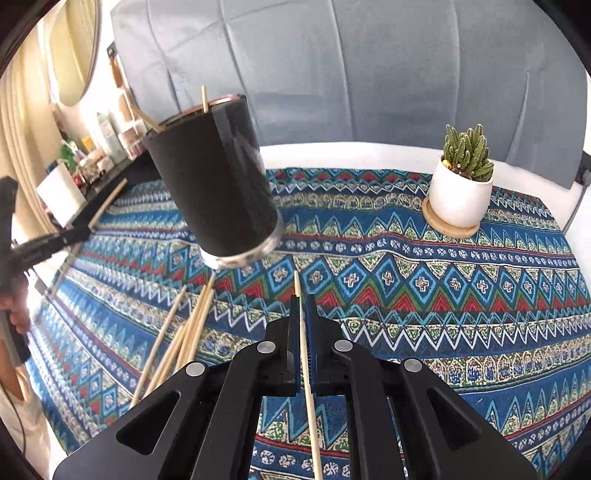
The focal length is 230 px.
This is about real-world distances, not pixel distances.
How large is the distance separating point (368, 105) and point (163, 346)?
1.554 feet

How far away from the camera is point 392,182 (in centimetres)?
30.8

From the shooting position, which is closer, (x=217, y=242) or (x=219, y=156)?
(x=219, y=156)

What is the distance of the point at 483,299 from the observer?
16.2 centimetres

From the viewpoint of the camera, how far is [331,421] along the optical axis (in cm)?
12.8

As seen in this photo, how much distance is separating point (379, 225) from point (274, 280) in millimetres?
134

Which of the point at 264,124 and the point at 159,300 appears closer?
the point at 159,300

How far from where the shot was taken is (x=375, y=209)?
0.276m

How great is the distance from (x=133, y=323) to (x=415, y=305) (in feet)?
1.023

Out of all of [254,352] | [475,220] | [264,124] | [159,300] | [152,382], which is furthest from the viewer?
[264,124]

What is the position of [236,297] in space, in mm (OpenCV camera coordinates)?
(-59, 52, 222)

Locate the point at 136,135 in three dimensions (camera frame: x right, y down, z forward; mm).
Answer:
(-495, -345, 520)

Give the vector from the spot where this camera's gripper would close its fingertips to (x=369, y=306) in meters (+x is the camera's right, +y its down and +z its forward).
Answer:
(0.063, 0.014, 0.051)

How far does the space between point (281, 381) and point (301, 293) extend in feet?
0.462

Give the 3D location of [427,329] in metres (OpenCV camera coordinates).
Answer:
(0.114, 0.071, 0.162)

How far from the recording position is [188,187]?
18.4cm

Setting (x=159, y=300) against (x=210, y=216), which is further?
(x=159, y=300)

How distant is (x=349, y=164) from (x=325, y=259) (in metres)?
0.274

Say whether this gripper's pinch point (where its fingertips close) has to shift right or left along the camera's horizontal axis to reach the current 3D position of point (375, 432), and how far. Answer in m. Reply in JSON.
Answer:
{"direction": "right", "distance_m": 0.019}

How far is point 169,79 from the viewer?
0.386 metres

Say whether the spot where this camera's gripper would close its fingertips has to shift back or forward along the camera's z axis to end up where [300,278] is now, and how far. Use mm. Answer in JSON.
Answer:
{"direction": "forward", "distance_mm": 96}

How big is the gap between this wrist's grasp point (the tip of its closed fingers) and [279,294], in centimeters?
9.0

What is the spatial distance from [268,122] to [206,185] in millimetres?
323

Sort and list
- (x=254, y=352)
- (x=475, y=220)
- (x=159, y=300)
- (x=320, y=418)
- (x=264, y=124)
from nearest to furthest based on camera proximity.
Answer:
(x=254, y=352)
(x=320, y=418)
(x=475, y=220)
(x=159, y=300)
(x=264, y=124)

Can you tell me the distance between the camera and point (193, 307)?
22.2 cm

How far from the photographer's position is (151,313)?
0.222 m

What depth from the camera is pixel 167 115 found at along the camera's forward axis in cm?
47.1
